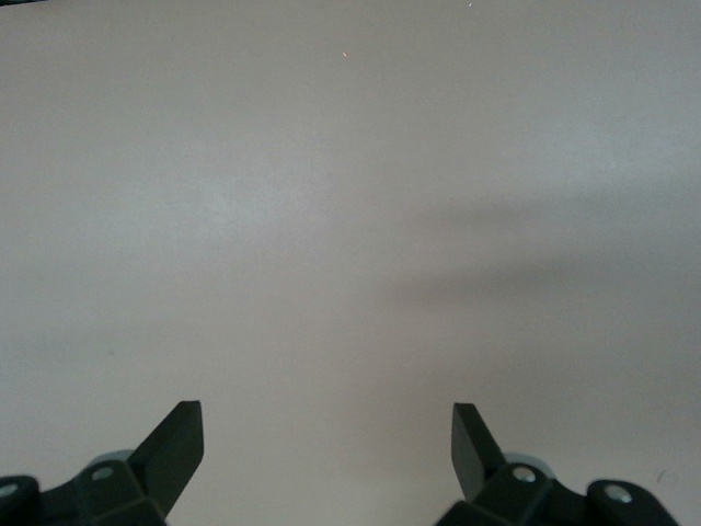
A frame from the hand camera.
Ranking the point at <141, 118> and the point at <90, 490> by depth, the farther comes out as the point at <141, 118>.
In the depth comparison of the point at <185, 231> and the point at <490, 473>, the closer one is the point at <490, 473>.
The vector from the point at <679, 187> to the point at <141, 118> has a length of 654 millimetres.
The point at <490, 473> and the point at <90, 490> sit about 91 millimetres from each other.
